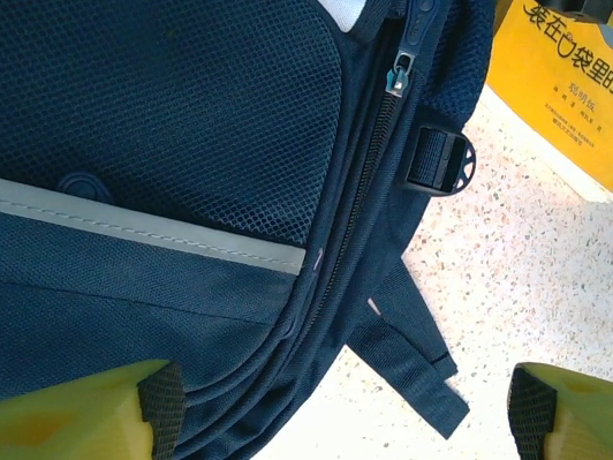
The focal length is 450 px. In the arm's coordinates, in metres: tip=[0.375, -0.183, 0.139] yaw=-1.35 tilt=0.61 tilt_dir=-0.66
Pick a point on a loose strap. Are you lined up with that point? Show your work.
Loose strap: at (415, 366)
Where the gripper would land, going straight down: (251, 304)
Error right in the picture ≈ 0.110 m
Error up in the picture ≈ -0.064 m
Picture right, in the arm's axes = (cos(yaw), sin(yaw)) = (cos(-1.35), sin(-1.35)) = (0.219, -0.976)
Picture up, in the arm's axes = (-sin(yaw), cos(yaw)) = (0.976, 0.219)
Move = error right × picture right + error up × picture up = 0.110 × (0.219, -0.976) + (-0.064) × (0.976, 0.219) = (-0.038, -0.121) m
Goal = tip + move = (0.375, -0.183) + (-0.038, -0.121) = (0.337, -0.304) m
Length of the move = √((-0.038)² + (-0.121)²) = 0.127 m
Lined up (within 0.02 m)? 0.127 ≥ 0.02, so no
